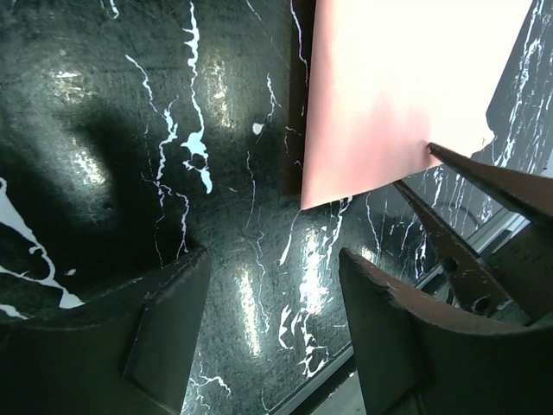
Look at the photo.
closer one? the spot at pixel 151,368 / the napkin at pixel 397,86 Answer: the spot at pixel 151,368
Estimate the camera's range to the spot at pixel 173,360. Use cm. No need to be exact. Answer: 10 cm
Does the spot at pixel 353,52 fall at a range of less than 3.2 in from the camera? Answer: no
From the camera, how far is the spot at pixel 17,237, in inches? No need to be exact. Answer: 4 in
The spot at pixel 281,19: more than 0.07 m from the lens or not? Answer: yes
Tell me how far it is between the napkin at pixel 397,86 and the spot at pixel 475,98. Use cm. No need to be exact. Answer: 12 cm
